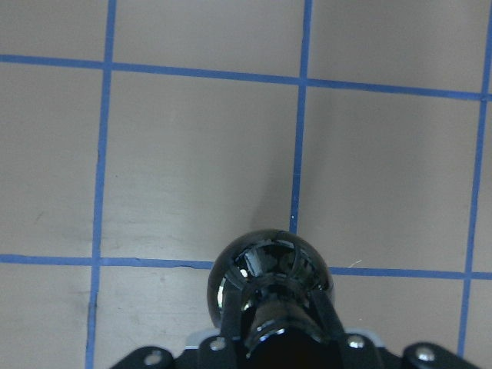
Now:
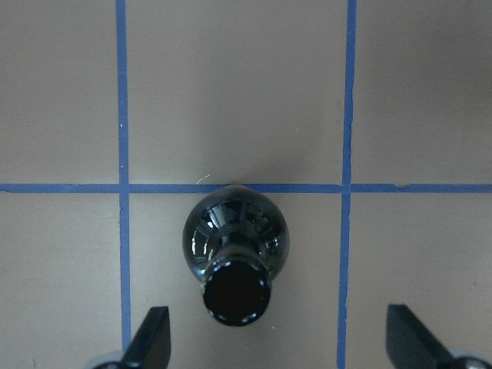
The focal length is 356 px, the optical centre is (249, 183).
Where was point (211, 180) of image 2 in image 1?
[361, 264]
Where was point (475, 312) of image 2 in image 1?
out of view
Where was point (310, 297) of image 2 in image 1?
out of view
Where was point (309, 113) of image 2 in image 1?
[442, 213]
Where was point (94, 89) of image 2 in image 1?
[269, 184]
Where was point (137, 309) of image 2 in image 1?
out of view
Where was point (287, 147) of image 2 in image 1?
[424, 240]
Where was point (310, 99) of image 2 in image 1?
[444, 202]
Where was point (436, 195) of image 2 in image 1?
out of view
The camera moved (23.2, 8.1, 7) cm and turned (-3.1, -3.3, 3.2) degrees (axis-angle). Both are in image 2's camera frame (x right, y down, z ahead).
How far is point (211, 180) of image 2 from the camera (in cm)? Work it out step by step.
Same point in image 1: (361, 264)
Lens distortion: small
With the camera's turn undone = (361, 264) rotated by (3.1, 3.3, -3.2) degrees = (387, 238)
Shift in x = 387 - 211 = 176 px
Pixels from centre = 387 - 249 = 138 px
Depth = (focal length * move right - pixels from centre * move ahead) / shift = (356 * 23.2 - 138 * 7) / 176 = (8259.2 - 966) / 176 = 7293.2 / 176 = 41.4 cm
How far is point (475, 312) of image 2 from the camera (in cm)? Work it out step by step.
Same point in image 1: out of view, so can't triangulate
Depth: about 43.7 cm
